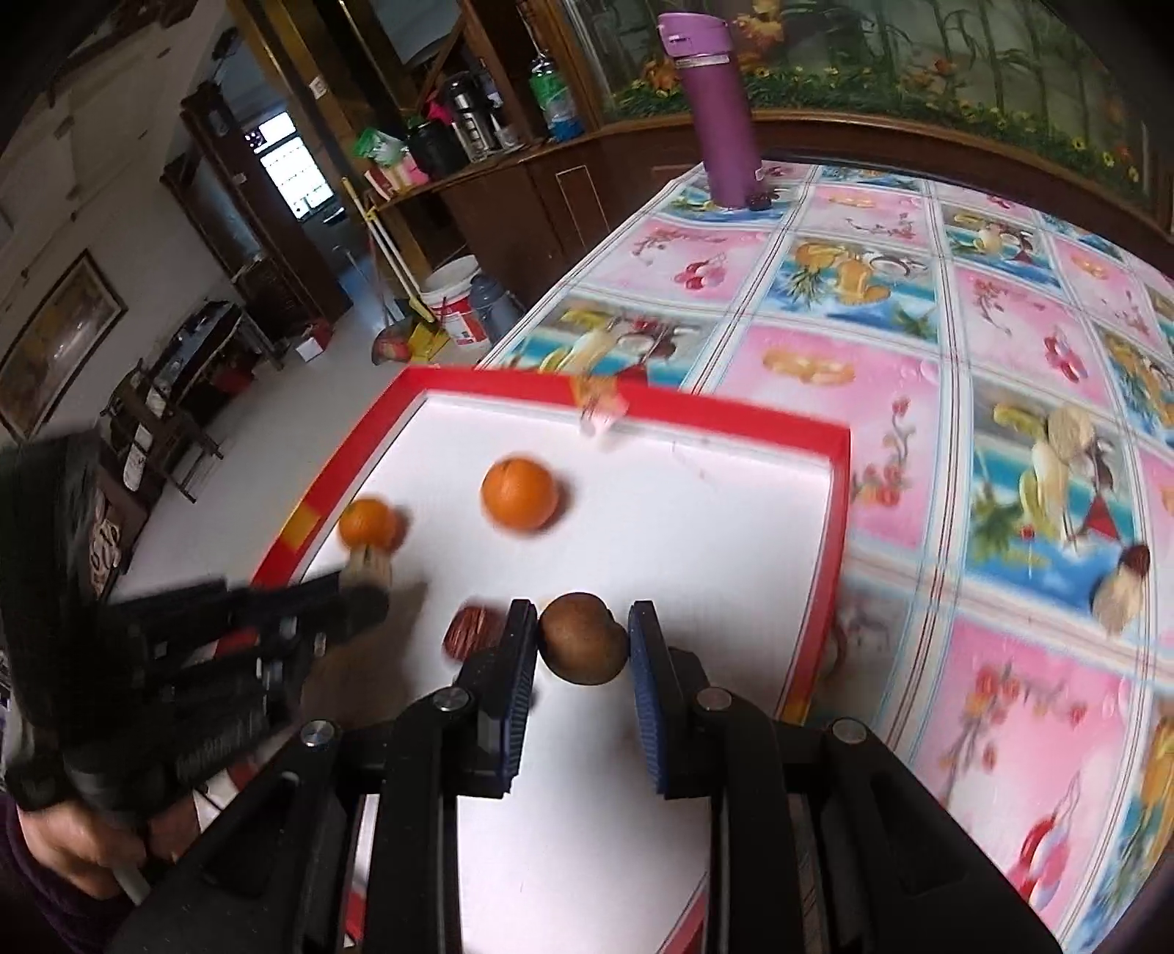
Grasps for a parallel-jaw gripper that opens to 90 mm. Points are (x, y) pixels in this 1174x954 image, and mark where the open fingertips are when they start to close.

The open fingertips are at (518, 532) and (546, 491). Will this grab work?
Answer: No

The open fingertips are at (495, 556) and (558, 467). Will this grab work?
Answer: Yes

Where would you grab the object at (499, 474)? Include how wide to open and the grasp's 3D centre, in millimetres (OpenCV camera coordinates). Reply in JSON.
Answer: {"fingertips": [[477, 542], [580, 478]], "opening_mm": 55, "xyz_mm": [-24, 6, 200]}

